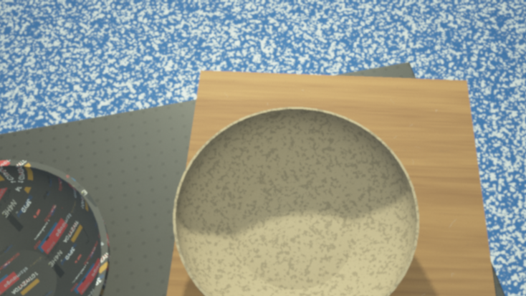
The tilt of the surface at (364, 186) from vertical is 58°.
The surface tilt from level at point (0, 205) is 39°.
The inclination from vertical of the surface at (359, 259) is 65°.
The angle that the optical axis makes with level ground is 60°.
